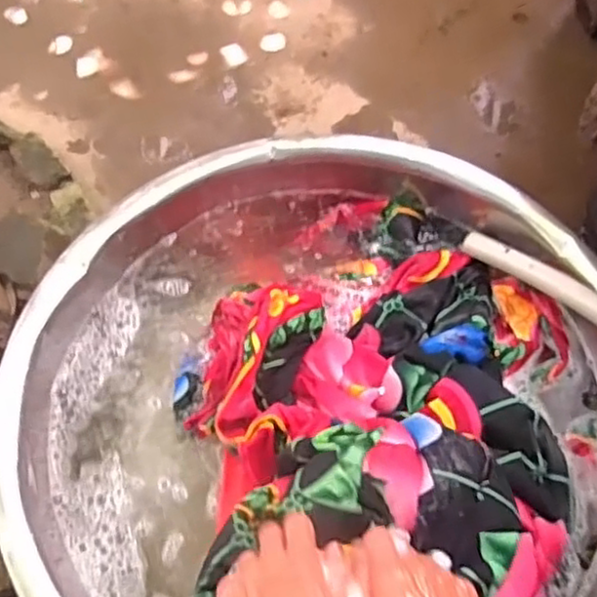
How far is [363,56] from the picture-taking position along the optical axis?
1.138m

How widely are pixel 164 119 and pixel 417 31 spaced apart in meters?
0.463

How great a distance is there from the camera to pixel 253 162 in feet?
2.600

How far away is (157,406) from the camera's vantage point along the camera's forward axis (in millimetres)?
704

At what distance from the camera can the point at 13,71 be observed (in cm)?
109.6

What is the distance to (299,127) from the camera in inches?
41.94

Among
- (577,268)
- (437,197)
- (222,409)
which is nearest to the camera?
(222,409)

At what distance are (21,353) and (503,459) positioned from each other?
1.580 ft

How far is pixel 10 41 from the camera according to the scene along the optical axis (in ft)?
3.712

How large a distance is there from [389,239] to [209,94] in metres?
0.452

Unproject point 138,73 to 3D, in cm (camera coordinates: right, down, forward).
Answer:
(-25.9, -36.2, 110.3)

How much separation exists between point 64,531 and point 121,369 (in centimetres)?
17.4

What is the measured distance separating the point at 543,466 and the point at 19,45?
1.023m

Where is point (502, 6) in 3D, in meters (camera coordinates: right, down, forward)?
(0.354, -0.504, 1.186)

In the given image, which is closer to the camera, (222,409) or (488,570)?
(488,570)

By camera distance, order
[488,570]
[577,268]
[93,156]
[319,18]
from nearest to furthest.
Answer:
1. [488,570]
2. [577,268]
3. [93,156]
4. [319,18]

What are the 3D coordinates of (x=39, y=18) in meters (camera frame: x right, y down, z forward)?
(-0.436, -0.471, 1.153)

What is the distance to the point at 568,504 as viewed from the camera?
0.647 m

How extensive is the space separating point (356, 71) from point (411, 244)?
17.51 inches

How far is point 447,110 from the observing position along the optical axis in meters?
1.095

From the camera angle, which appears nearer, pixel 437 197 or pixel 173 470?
pixel 173 470

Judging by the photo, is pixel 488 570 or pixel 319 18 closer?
pixel 488 570

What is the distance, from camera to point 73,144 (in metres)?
1.012
